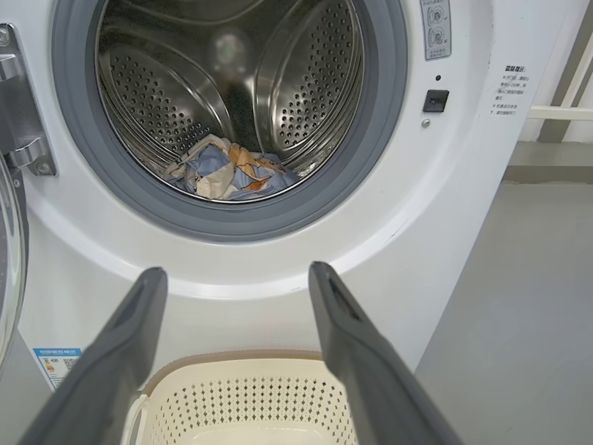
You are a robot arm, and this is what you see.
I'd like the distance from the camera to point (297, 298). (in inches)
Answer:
Its depth is about 17.5 in.
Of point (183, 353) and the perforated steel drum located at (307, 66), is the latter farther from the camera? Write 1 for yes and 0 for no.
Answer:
1
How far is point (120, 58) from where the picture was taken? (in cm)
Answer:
Close to 55.9 cm.
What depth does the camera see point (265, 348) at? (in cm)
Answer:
Estimated at 48.8 cm.
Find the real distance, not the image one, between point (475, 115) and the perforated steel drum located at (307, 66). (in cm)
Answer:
About 33.0 cm.
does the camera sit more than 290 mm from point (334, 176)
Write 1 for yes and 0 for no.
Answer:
1
